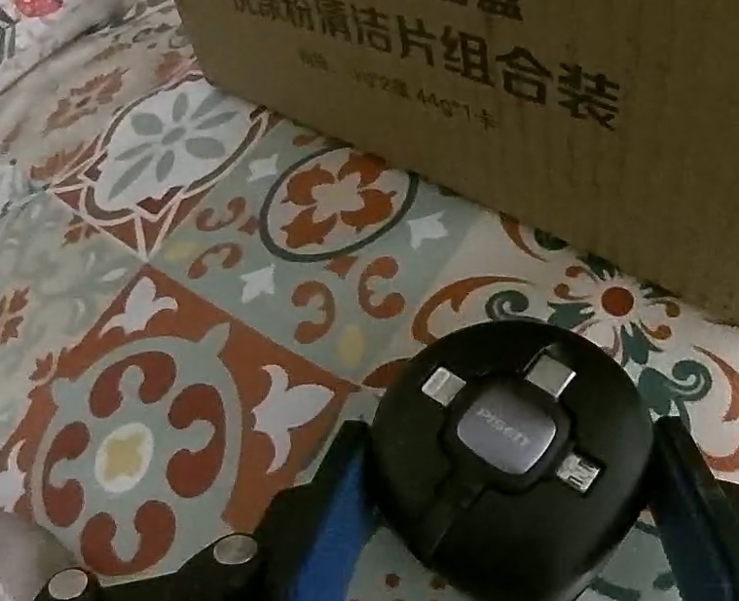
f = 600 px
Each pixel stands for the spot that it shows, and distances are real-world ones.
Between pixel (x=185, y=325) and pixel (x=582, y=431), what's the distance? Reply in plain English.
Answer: roughly 11.8 centimetres
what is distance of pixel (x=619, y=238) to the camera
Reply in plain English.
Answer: Roughly 13.3 centimetres.
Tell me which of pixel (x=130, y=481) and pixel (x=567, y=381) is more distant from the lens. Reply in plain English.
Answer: The farther one is pixel (x=130, y=481).
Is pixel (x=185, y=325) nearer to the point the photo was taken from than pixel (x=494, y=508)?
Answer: no
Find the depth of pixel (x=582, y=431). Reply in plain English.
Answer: About 9.7 centimetres from the camera.
